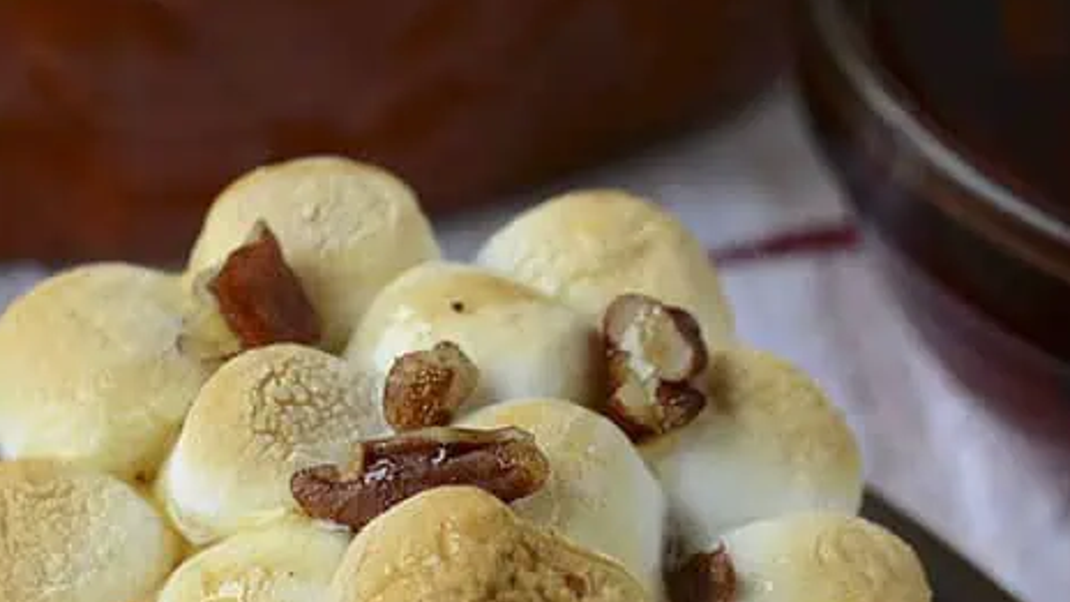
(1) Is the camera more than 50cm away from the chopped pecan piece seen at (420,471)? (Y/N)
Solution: N.
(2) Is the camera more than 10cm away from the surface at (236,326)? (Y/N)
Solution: Y.
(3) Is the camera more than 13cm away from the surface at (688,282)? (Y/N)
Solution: Y.
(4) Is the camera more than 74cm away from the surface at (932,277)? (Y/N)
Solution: N.
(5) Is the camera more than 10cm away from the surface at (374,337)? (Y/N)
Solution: Y.
